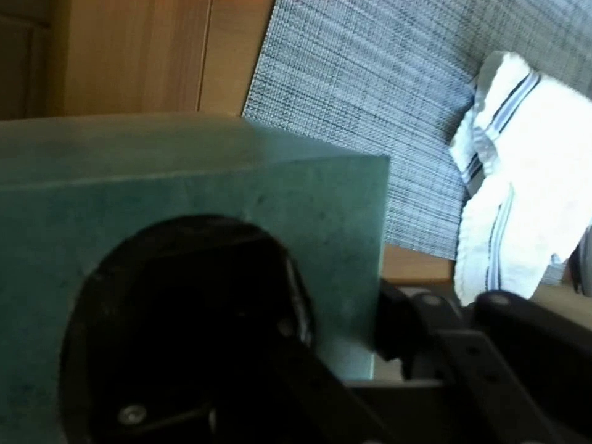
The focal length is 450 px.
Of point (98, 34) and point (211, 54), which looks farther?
point (211, 54)

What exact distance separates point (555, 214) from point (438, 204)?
14.6 centimetres

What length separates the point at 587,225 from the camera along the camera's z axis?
518 mm

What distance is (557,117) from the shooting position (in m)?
0.428

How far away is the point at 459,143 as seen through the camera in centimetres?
40.2

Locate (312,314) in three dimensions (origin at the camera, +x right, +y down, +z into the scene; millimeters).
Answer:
(4, 25, 124)

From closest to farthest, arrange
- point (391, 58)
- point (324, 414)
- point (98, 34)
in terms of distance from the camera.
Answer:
point (324, 414), point (98, 34), point (391, 58)

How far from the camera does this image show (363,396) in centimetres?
9.0

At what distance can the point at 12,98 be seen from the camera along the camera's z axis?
2.467 feet

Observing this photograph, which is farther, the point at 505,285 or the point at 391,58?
the point at 505,285

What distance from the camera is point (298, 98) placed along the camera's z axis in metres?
0.326

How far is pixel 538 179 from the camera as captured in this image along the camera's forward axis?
453 millimetres

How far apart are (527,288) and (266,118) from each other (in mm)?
343

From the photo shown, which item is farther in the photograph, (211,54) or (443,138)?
(443,138)

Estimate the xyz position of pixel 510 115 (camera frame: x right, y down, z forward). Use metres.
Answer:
(0.180, -0.090, 0.397)

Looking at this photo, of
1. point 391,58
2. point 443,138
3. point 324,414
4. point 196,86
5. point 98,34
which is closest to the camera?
point 324,414

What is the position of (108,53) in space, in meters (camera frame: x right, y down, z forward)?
(-0.109, -0.098, 0.257)

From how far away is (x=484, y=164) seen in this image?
41.2 centimetres

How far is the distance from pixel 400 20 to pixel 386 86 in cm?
4.9

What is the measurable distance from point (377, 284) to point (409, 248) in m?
0.292

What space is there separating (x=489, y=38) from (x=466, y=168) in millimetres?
112

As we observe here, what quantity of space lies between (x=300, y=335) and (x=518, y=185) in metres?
0.385

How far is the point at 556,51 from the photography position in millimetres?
455
